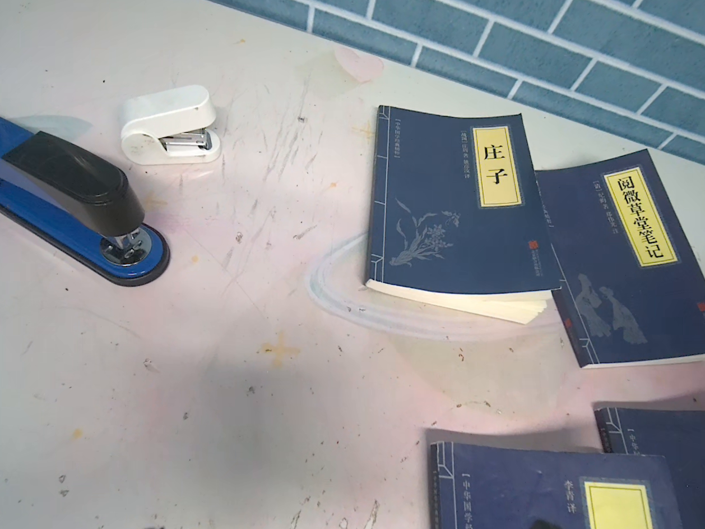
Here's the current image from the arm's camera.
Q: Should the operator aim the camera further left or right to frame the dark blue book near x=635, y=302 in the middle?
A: Right
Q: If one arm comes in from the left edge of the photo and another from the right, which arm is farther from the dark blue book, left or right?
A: Left
